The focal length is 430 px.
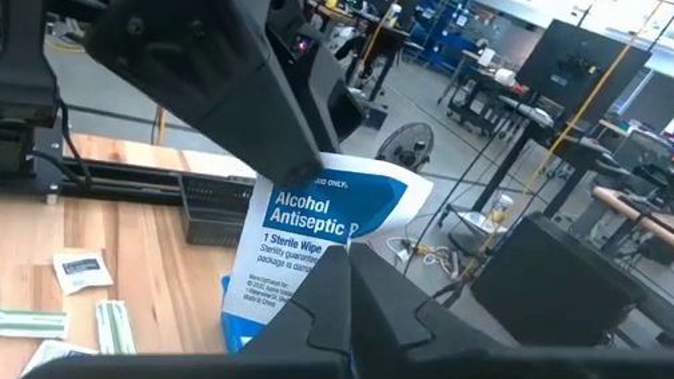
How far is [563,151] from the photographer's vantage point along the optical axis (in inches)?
104.31

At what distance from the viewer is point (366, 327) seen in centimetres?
8.3

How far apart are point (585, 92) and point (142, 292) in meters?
2.559

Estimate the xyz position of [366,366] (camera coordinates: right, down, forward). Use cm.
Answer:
(0.6, 3.4, 8.4)

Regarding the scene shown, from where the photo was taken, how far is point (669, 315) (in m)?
2.095

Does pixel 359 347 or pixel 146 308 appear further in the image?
pixel 146 308

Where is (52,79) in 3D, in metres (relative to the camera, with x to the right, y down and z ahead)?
(-0.330, -0.128, 0.476)

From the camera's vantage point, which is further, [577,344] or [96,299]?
[577,344]

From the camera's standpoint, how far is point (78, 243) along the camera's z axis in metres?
0.497

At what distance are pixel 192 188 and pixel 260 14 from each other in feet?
1.802

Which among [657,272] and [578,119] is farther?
[657,272]

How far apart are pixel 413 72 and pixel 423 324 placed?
6.012m

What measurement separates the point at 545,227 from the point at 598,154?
0.694 m

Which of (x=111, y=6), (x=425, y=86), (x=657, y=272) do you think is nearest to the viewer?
(x=111, y=6)

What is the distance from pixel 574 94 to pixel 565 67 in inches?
7.56

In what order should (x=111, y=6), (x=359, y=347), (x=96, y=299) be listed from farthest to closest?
(x=96, y=299) > (x=111, y=6) > (x=359, y=347)

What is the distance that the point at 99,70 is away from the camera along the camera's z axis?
2.925 m

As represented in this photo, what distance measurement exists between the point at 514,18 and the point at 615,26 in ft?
3.354

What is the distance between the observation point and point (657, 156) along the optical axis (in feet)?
10.683

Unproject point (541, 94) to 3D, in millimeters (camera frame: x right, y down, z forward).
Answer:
(1226, -577, 2690)

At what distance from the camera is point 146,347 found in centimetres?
42.6

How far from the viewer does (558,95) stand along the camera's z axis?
101.09 inches

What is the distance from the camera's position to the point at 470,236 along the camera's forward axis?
3.050 meters
